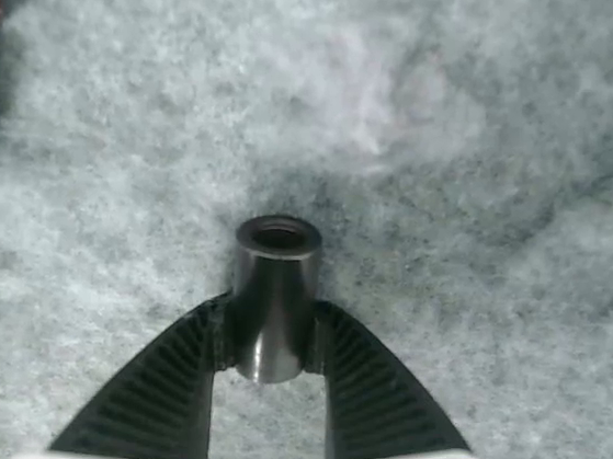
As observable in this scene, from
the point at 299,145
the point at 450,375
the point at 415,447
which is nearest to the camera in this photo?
the point at 415,447

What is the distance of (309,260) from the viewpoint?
0.098m

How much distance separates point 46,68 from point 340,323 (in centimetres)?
8.0

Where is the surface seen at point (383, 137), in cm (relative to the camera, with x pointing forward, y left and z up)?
(10.2, -1.6, 1.9)

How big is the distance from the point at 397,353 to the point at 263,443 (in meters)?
0.047

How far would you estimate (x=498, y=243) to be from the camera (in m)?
0.111

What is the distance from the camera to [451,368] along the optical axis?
0.410ft

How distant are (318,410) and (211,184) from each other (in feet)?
0.222

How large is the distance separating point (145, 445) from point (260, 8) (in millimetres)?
79

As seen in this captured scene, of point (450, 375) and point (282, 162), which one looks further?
point (450, 375)

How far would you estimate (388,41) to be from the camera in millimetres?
94

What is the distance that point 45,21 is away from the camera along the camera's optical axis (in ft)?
0.309

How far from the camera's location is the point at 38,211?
0.110 meters

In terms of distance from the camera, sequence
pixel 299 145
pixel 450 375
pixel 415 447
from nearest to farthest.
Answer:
pixel 415 447 < pixel 299 145 < pixel 450 375

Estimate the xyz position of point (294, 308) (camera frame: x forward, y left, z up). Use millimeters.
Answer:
(103, 3, -16)

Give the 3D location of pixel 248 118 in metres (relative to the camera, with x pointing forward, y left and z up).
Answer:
(0.101, 0.012, 0.023)

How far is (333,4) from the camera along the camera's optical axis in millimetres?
92

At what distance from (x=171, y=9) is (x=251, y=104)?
0.022 metres

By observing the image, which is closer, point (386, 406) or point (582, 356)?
point (386, 406)

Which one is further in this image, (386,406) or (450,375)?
(450,375)

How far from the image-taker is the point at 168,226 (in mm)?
111

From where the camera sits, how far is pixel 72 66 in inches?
3.83

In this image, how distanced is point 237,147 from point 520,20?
0.195ft
